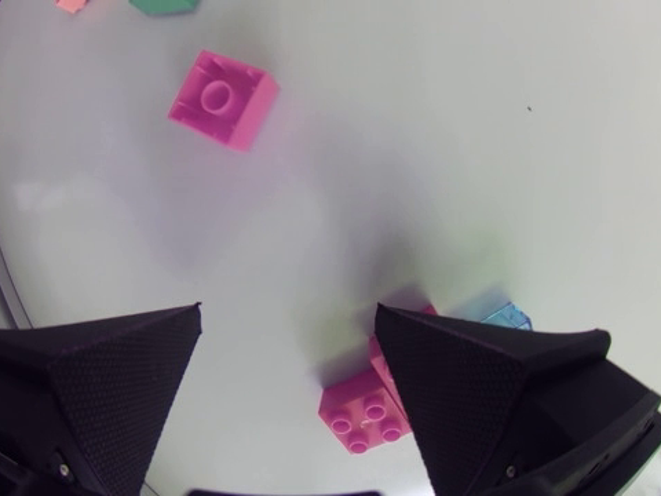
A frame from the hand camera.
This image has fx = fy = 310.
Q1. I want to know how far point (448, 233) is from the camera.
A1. 123 millimetres

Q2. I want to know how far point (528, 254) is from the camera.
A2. 121 millimetres

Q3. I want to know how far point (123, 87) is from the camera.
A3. 124 millimetres

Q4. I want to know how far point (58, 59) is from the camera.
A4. 123 millimetres

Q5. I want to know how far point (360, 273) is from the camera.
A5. 129 millimetres

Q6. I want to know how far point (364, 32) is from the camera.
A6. 111 millimetres

